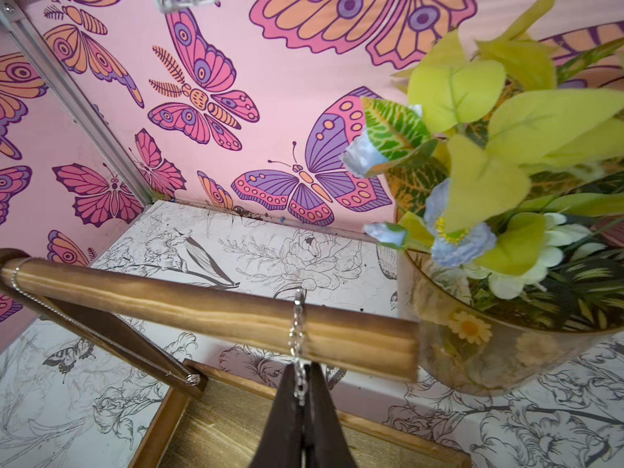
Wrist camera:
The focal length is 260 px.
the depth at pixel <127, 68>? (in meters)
approx. 0.413 meters
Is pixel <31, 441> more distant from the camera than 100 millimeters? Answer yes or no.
yes
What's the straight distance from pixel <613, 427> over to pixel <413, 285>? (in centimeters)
approx. 21.7 centimeters
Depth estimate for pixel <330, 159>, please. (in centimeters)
approx. 38.7 centimeters
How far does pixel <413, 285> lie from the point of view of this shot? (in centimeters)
approx. 22.9 centimeters
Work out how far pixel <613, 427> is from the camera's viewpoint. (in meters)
approx. 0.248 meters
